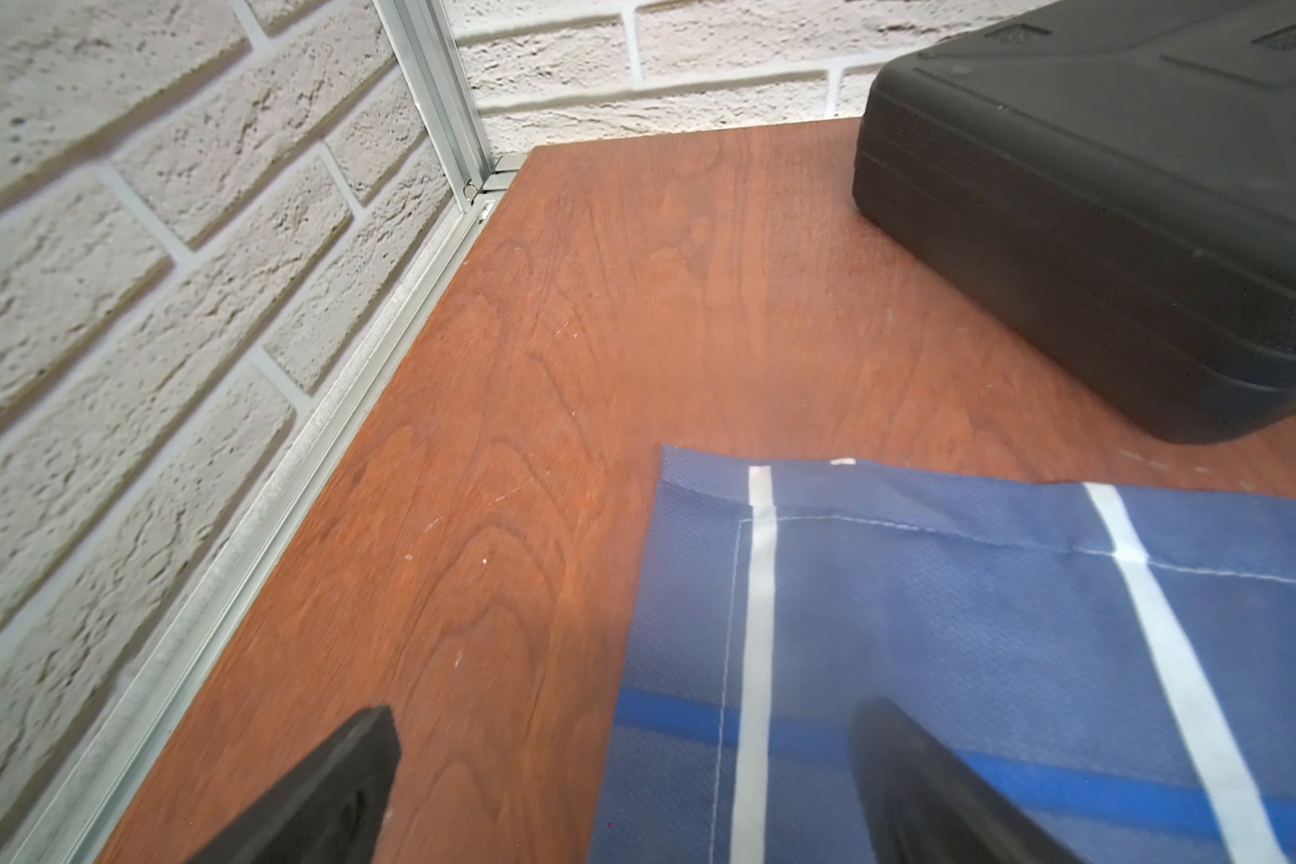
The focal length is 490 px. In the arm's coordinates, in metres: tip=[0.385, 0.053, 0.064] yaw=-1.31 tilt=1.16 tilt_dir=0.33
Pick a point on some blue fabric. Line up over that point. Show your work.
Blue fabric: pixel (954, 600)
Going straight down, the gripper lands at: (663, 755)
Offset right in the picture ≈ 0.090 m
Offset up in the picture ≈ 0.036 m
Picture right, in the arm's axes = (cos(yaw), sin(yaw)) = (cos(-1.31), sin(-1.31)) = (0.258, -0.966)
Picture up, in the arm's axes = (-sin(yaw), cos(yaw)) = (0.966, 0.258)
Move = offset right · picture right + offset up · picture up = 0.090 · (0.258, -0.966) + 0.036 · (0.966, 0.258) = (0.058, -0.078) m
New position = tip + move = (0.385, 0.053) + (0.058, -0.078) = (0.443, -0.025) m
Distance to move = √(0.058² + (-0.078)²) = 0.097 m
Lined up before the move (within 0.02 m)? 0.097 ≥ 0.02, so no
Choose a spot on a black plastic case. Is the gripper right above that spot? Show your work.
Black plastic case: pixel (1094, 156)
Going straight down, the gripper lands at: (663, 755)
Offset right in the picture ≈ 0.155 m
Offset up in the picture ≈ 0.144 m
Picture right, in the arm's axes = (cos(yaw), sin(yaw)) = (cos(-1.31), sin(-1.31)) = (0.258, -0.966)
Picture up, in the arm's axes = (-sin(yaw), cos(yaw)) = (0.966, 0.258)
Move = offset right · picture right + offset up · picture up = 0.155 · (0.258, -0.966) + 0.144 · (0.966, 0.258) = (0.179, -0.113) m
New position = tip + move = (0.385, 0.053) + (0.179, -0.113) = (0.564, -0.060) m
Distance to move = √(0.179² + (-0.113)²) = 0.212 m
Lined up (within 0.02 m)? 0.212 ≥ 0.02, so no
